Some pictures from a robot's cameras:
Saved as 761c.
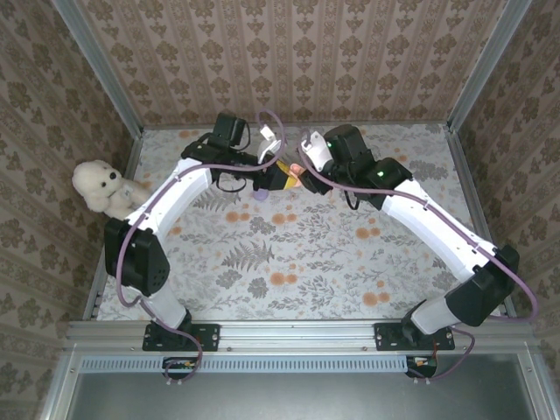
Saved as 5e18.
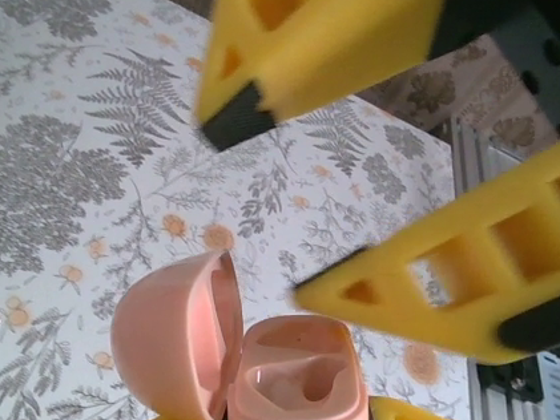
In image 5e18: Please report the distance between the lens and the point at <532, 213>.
The image puts the point at <532, 213> at a depth of 7.5 cm.
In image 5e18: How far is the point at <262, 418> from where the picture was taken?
From the lens, the point at <262, 418> is about 6.5 cm away.
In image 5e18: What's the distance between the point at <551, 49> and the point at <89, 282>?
The actual distance between the point at <551, 49> and the point at <89, 282> is close to 33.6 cm.
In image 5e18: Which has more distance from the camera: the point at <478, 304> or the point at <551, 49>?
Between the point at <551, 49> and the point at <478, 304>, the more distant from the lens is the point at <551, 49>.
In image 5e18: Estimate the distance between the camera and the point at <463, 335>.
Measured from the camera, the point at <463, 335> is 7.8 cm away.
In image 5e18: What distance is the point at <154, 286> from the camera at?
Measured from the camera, the point at <154, 286> is 7.3 cm away.
